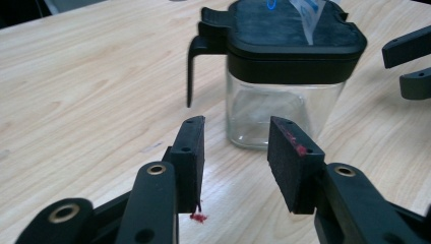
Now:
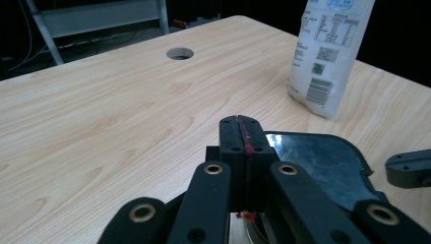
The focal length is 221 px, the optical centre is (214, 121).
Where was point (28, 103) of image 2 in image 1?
[40, 40]
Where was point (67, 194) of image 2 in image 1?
[78, 98]
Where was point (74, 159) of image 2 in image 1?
[83, 75]
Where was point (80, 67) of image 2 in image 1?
[85, 12]
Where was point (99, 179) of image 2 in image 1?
[105, 87]
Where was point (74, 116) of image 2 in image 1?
[81, 47]
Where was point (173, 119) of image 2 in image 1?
[172, 44]
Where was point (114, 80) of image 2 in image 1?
[117, 20]
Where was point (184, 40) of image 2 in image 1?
out of view
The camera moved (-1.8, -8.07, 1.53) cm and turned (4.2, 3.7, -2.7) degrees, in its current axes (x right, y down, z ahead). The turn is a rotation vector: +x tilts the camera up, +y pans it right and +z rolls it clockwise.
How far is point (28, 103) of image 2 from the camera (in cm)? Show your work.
Same point in image 1: (40, 40)
Lens distortion: small
Corrected for the turn = (40, 40) rotated by (-4.2, -3.7, 2.7) degrees = (24, 46)
Disparity in y = 46 - 103 = -57 px
Pixels from centre = 46 - 121 = -75 px
Depth = (focal length · move down - pixels from centre · move ahead) / disparity = (221 · (-8.07) - (-75) · 1.53) / (-57) = (-1783.47 - (-114.75)) / (-57) = -1668.72 / (-57) = 29.3 cm
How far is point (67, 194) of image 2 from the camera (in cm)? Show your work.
Same point in image 1: (78, 98)
Lens distortion: small
Corrected for the turn = (78, 98) rotated by (-4.2, -3.7, 2.7) degrees = (59, 107)
Disparity in y = 107 - 194 = -87 px
Pixels from centre = 107 - 121 = -14 px
Depth = (focal length · move down - pixels from centre · move ahead) / disparity = (221 · (-8.07) - (-14) · 1.53) / (-87) = (-1783.47 - (-21.42)) / (-87) = -1762.05 / (-87) = 20.3 cm
